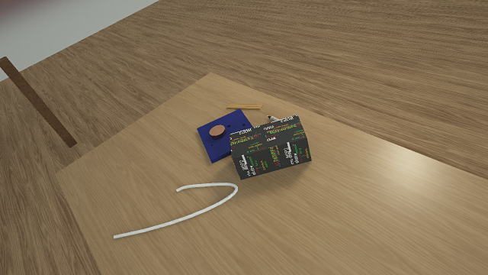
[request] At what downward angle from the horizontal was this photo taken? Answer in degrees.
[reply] 38
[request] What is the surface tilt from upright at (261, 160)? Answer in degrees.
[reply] 0
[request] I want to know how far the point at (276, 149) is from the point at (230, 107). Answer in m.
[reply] 0.26
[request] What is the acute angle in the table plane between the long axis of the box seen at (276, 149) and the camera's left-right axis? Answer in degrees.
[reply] 6
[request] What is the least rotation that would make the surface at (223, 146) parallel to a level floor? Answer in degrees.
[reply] 0
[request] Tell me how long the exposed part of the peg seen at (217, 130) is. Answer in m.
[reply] 0.01
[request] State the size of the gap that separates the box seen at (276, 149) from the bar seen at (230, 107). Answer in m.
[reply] 0.13
